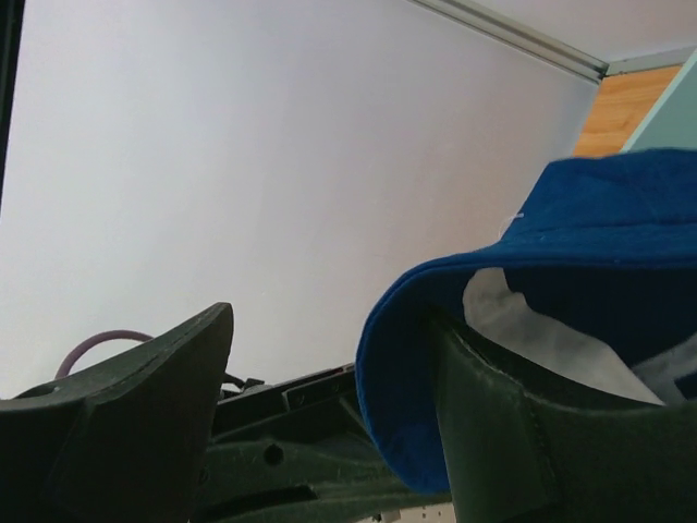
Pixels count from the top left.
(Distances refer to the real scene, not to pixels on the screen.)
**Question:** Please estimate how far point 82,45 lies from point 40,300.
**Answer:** about 45.7 cm

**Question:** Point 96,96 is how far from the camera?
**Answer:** about 69.6 cm

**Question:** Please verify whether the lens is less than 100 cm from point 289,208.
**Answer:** yes

